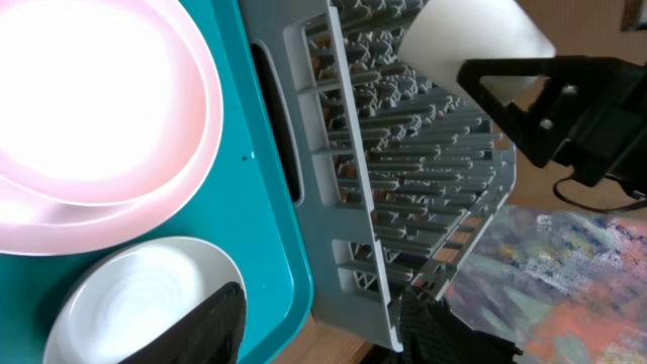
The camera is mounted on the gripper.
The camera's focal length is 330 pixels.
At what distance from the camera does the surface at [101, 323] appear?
21.7 cm

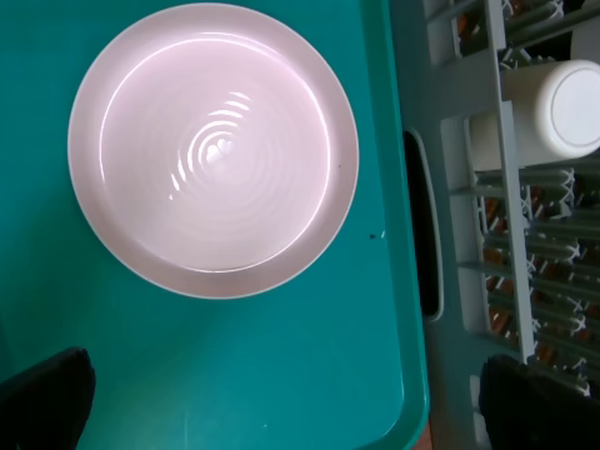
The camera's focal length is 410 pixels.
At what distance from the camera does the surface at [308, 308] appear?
31.2 cm

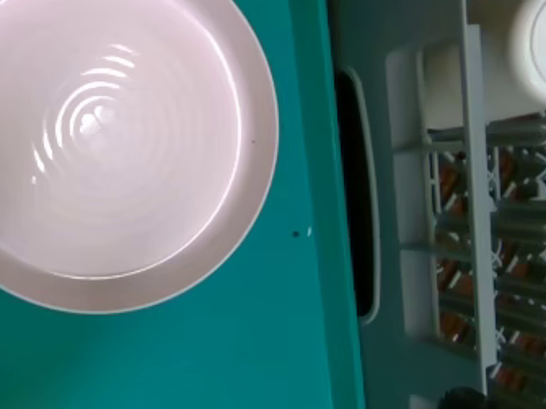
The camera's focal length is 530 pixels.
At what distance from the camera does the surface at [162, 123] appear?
28.3 cm

